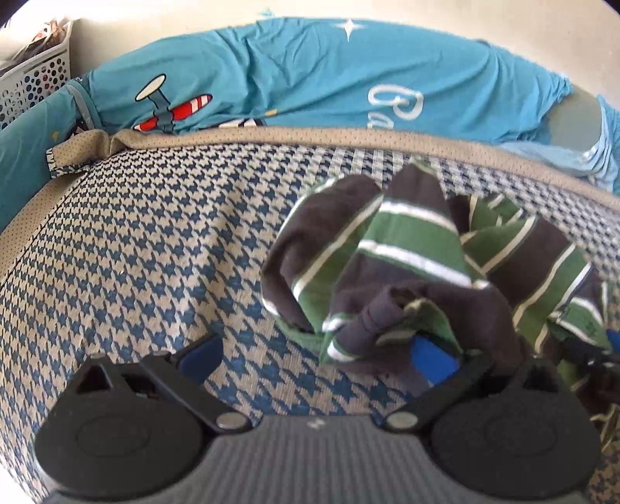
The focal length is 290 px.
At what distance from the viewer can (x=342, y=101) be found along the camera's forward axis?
353 mm

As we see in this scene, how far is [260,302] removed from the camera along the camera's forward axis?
22.3cm

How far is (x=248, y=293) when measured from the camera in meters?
0.228

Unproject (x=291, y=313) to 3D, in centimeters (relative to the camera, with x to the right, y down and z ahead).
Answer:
(-1.7, 3.1, 19.4)

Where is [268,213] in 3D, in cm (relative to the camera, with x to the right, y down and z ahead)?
(-4.8, -5.4, 28.3)

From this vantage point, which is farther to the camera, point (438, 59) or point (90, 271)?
point (438, 59)

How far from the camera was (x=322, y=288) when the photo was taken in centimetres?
20.0

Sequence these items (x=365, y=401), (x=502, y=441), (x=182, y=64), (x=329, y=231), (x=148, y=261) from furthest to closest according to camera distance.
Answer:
(x=182, y=64) → (x=148, y=261) → (x=329, y=231) → (x=365, y=401) → (x=502, y=441)

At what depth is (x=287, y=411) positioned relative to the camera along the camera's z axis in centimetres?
17.0

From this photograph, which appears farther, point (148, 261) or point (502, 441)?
point (148, 261)

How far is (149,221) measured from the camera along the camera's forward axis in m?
0.280

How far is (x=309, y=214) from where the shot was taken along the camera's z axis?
223 millimetres

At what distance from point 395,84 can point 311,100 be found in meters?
0.119

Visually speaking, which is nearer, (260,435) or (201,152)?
(260,435)

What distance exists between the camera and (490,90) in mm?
295

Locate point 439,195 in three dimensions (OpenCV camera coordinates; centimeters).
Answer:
(8.1, -4.8, 17.7)

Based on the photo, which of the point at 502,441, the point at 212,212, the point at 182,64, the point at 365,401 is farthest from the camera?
the point at 182,64

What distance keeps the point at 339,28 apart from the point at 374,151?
0.190 meters

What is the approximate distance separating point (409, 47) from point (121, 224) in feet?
1.417

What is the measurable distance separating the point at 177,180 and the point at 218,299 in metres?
0.194

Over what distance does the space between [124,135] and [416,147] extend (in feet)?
1.585

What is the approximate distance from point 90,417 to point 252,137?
0.389m

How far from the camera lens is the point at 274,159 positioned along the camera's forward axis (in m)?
0.343
